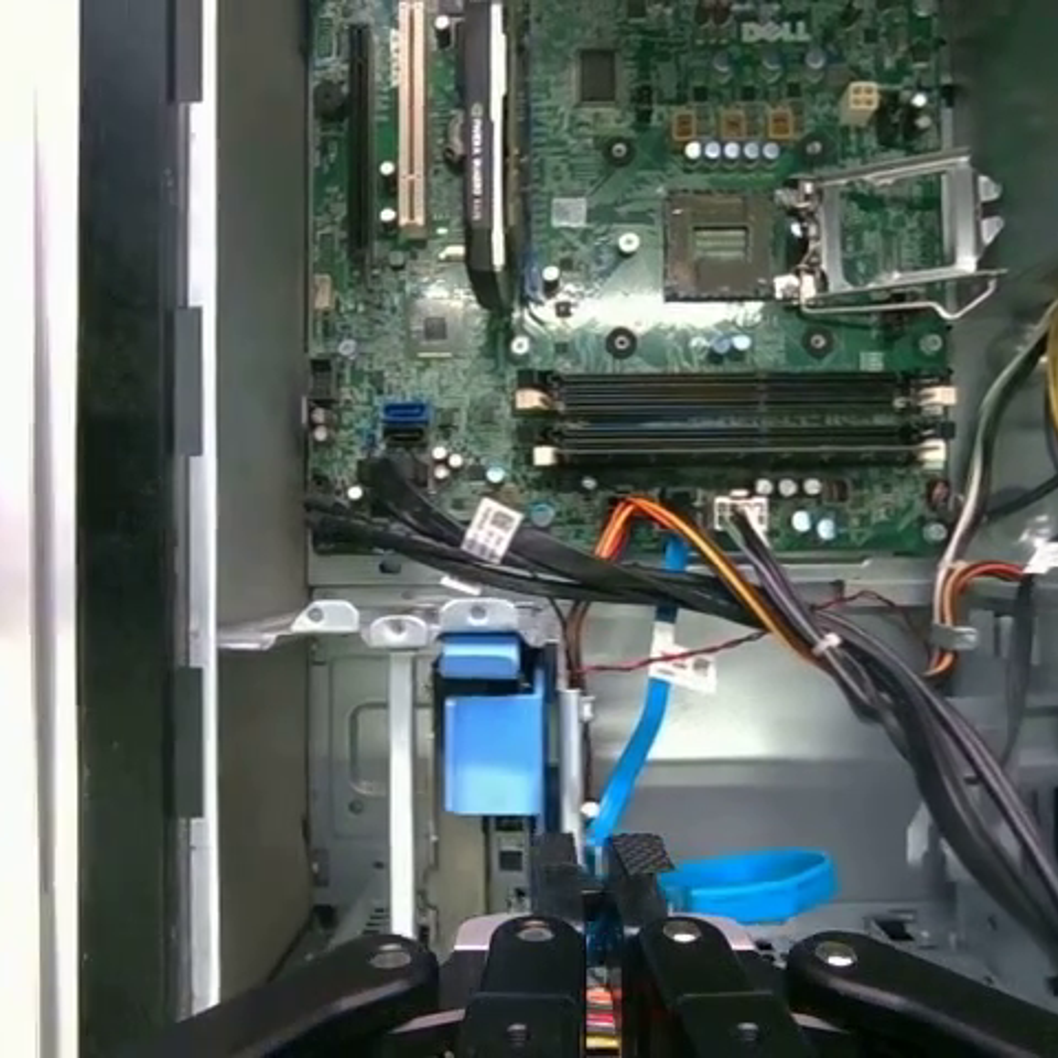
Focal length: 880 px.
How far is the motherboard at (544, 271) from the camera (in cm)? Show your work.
True size: about 24.0 cm
Opposite edges: (309, 268), (959, 279)
Apparent size = sqrt((959 - 309)^2 + (279 - 268)^2) = 650 px
Distance from the camera = focal length * true size / apparent size = 880 * 24.0 / 650 = 32.5 cm
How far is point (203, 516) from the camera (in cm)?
18.5
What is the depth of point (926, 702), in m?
0.257
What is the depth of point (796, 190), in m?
0.331
